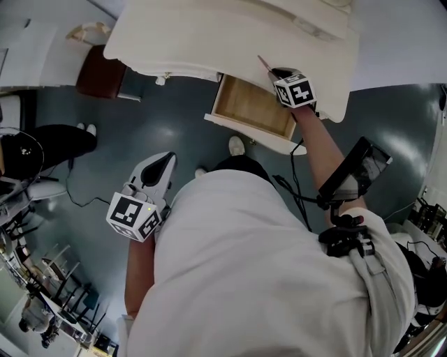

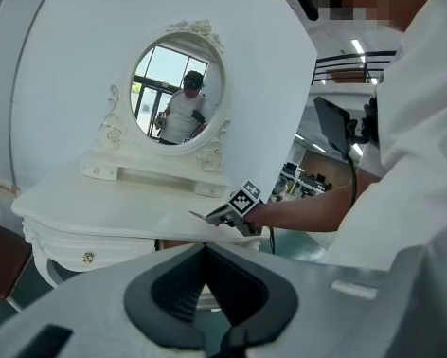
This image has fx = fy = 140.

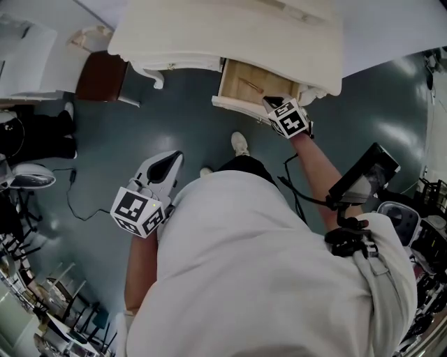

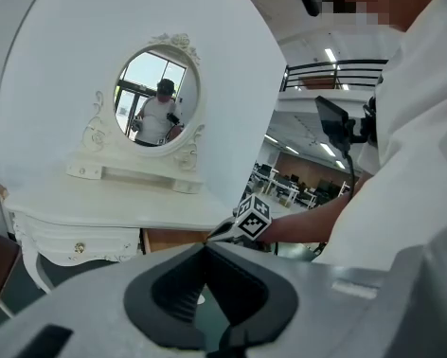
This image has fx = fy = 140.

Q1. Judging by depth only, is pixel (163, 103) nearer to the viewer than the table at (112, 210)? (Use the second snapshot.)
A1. no

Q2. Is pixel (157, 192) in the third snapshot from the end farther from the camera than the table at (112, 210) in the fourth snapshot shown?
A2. yes

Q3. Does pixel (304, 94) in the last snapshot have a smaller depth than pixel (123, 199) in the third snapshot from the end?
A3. no

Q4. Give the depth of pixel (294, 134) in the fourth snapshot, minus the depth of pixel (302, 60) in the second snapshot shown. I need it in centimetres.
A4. 421.0

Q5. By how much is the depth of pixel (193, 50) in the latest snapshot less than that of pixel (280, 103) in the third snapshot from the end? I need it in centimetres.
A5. 27.2

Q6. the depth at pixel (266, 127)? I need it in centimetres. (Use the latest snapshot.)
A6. 121.3

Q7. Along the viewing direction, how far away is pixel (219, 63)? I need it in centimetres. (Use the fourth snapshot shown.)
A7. 75.7

